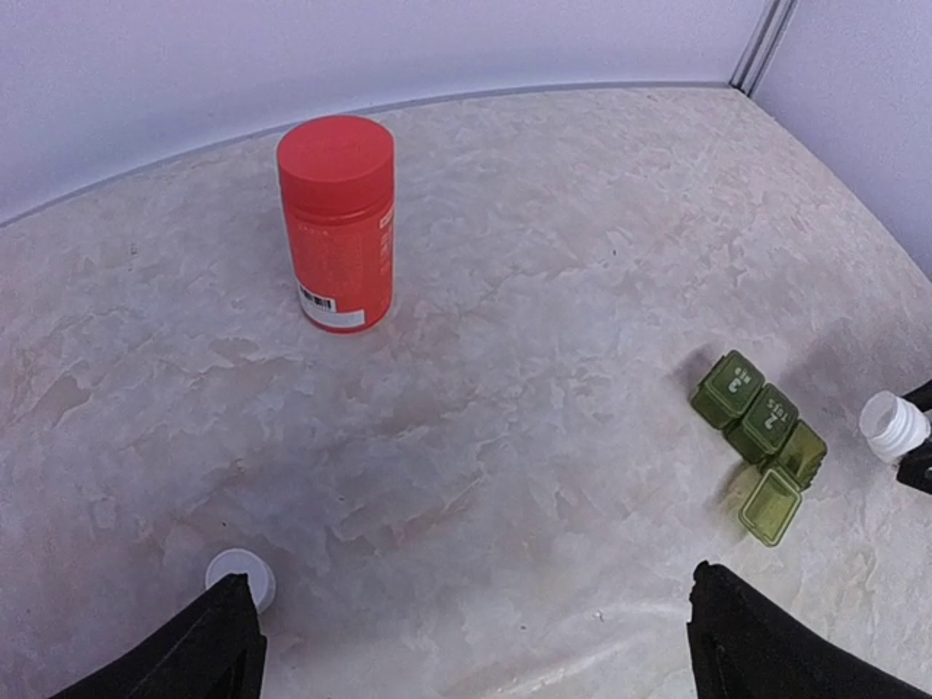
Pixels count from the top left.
If this image were a map with north pointing down, which of the small white cap @ (235, 559) or the red lid would lie further north?
A: the small white cap
B: the red lid
-> A
Which of the gripper's sides, left or right, faces away from the red lid from the wrist camera's view?
A: left
B: right
-> B
